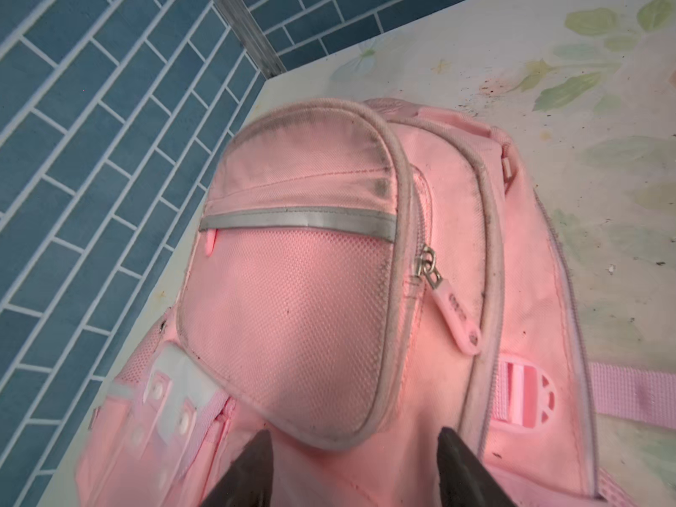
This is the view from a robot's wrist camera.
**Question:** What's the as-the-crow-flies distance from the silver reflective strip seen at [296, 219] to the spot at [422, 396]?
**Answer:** 0.098 m

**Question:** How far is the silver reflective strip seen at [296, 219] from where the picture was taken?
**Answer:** 0.151 m

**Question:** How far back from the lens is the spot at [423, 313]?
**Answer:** 0.112 m

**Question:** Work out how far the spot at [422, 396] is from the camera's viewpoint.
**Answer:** 0.105 m

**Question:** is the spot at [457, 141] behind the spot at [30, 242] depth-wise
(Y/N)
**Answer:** N

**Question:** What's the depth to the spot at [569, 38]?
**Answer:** 0.272 m

